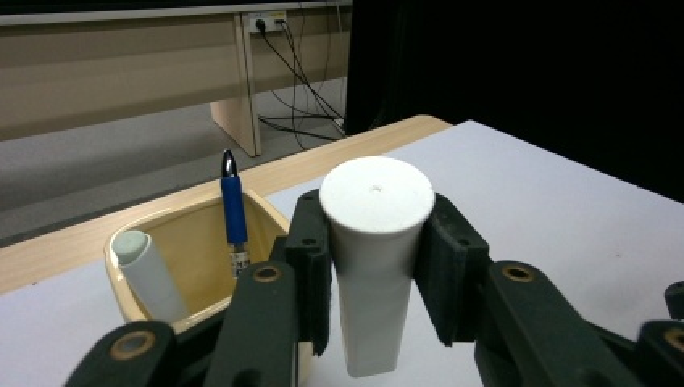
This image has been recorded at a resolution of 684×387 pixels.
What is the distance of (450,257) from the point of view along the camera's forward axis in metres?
0.076

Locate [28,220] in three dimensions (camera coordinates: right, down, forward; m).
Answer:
(-1.279, 0.107, 1.418)

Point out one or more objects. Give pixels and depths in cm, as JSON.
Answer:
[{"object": "blue pen", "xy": [234, 213], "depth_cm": 19.8}, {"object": "cup", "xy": [266, 208], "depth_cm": 19.6}, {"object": "white tube", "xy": [376, 197], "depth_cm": 8.8}, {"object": "pale grey tube", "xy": [149, 273], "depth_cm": 11.6}]

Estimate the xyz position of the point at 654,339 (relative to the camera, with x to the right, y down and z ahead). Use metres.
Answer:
(0.050, 0.023, 0.056)

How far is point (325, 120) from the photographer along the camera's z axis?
7.172 ft

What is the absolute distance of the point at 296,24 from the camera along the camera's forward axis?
1598 mm

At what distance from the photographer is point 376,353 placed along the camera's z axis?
0.429 feet

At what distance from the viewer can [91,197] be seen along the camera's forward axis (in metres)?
1.550

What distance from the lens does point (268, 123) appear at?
216.3 centimetres

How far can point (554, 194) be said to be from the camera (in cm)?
42.3

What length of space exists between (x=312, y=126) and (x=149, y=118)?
1080mm

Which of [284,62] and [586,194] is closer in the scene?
[586,194]

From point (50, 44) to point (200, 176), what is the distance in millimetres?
751

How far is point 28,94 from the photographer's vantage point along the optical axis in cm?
119.1

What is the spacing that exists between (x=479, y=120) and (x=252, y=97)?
103.3 cm

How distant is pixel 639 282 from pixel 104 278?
1.536 feet

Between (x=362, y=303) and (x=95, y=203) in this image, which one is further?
(x=95, y=203)

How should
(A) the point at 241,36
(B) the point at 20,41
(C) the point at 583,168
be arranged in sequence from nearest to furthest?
(C) the point at 583,168, (B) the point at 20,41, (A) the point at 241,36
